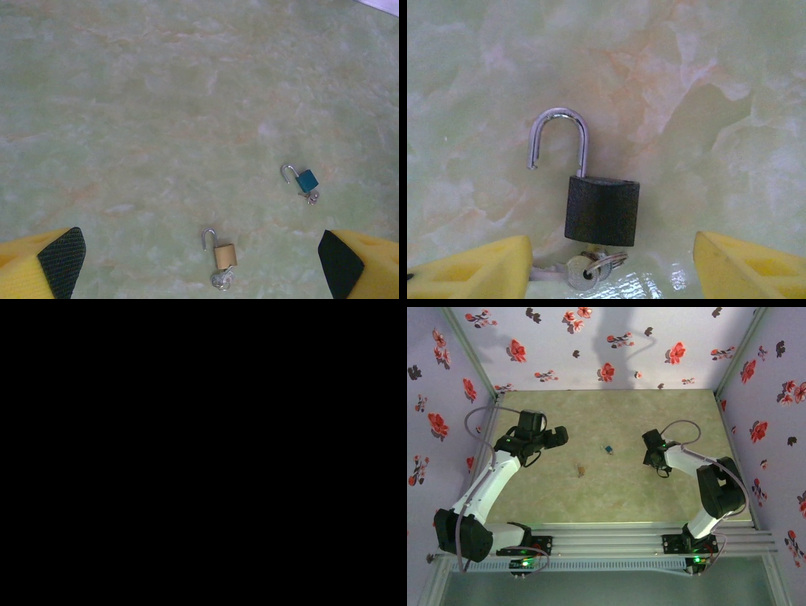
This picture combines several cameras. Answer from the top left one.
Input: how far away is the brass padlock seen at (x=225, y=255) from the camera in this shot
Round it.
Output: 11 in
Input: how far away is the blue padlock seen at (x=306, y=181) from the camera in this shot
Round it.
Output: 13 in
Input: Whether the brass padlock seen at (x=225, y=255) is to the gripper's right. (yes/no)
Output: Yes
Input: left/right distance from the fingertips to the blue padlock seen at (x=306, y=181)
Round it.
Output: Right by 6 in
Input: Report the brass padlock seen at (x=225, y=255)'s offset above or below the gripper's aim line in the tool frame. Round it.
Output: Down by 7 in
